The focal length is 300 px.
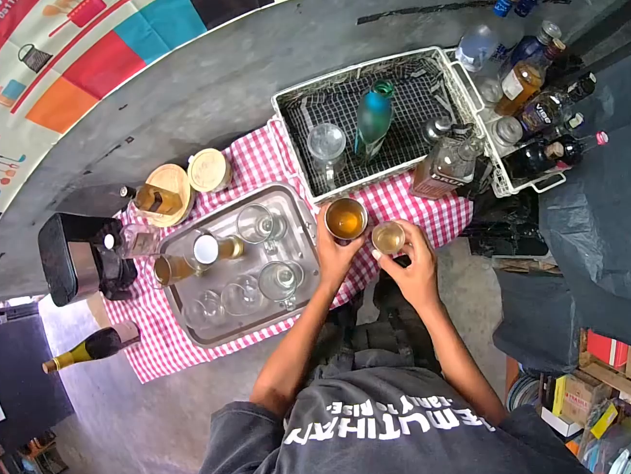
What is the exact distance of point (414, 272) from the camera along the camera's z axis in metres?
0.413

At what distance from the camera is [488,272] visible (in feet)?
4.390

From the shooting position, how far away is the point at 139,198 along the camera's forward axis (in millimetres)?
544

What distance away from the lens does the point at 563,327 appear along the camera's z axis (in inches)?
31.35

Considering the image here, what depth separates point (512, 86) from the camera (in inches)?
19.72

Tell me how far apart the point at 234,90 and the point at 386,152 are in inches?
14.08

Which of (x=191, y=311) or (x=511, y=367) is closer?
(x=191, y=311)

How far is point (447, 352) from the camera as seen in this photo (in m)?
0.391

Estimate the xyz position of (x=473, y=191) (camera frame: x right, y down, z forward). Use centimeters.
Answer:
(35.7, -10.5, 60.6)

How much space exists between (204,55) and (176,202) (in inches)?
14.45

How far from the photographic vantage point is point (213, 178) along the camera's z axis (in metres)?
0.652

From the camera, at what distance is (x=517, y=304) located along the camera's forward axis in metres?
1.152

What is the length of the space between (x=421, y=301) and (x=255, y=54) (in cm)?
50.0

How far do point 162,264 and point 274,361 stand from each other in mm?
309

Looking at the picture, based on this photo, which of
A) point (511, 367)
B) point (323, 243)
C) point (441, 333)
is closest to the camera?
point (441, 333)

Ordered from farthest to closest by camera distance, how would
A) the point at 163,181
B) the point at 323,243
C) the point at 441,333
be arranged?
1. the point at 163,181
2. the point at 323,243
3. the point at 441,333

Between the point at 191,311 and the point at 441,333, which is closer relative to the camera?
the point at 441,333

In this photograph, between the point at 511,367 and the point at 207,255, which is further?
the point at 511,367

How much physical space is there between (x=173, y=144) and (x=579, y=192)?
109.3cm

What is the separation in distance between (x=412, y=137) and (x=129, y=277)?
832 mm

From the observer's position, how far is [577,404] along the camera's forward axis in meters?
0.666

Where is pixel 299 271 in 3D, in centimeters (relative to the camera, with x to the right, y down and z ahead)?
(-3.7, 7.9, 69.2)

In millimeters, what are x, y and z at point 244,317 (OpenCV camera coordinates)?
(-175, 193, 693)
